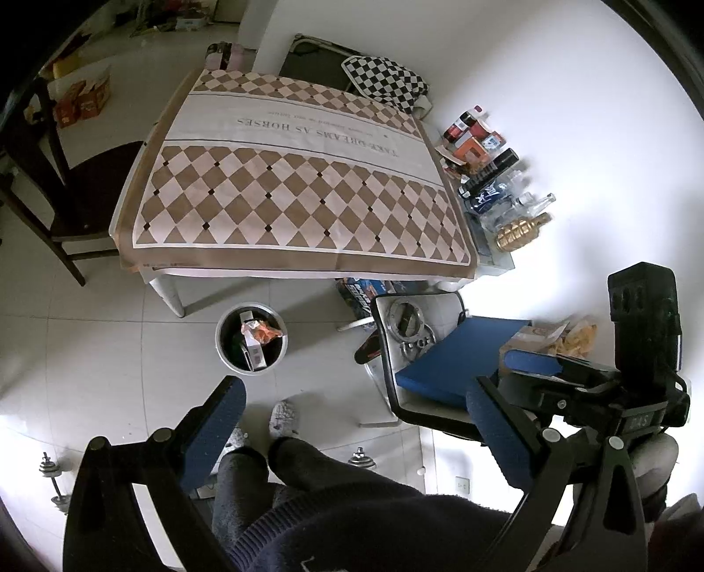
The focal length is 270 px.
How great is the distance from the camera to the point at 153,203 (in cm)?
38.5

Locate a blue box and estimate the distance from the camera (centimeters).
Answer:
[453,352], 83.3 centimeters

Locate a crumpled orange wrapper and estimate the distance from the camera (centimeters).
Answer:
(264,331), 85.7 centimeters

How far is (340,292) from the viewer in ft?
4.450

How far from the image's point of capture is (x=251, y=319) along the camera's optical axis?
90.8 cm

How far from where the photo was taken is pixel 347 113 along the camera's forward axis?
72.8 cm

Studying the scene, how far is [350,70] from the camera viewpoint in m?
1.050

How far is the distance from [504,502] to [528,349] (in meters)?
0.817

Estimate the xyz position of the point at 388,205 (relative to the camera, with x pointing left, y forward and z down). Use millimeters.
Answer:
(-84, 652, -240)

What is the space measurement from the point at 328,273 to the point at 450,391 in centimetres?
43.5

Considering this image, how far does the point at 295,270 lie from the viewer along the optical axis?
0.546 metres

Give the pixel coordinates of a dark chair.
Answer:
(57, 176)

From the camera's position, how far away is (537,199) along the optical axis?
767 millimetres

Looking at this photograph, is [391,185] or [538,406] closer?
[538,406]

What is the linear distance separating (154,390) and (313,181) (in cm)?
100.3

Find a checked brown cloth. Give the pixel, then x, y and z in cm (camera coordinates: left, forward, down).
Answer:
(282, 189), at (15.5, 52.4, -23.3)

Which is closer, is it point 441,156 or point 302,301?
point 441,156

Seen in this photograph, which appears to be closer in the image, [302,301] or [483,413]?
[483,413]

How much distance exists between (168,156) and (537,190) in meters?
1.131

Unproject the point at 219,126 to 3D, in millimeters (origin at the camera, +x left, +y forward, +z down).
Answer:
(334, 502, -426)

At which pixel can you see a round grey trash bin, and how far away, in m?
(225, 348), 0.845 m

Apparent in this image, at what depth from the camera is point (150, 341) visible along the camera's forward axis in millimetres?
882
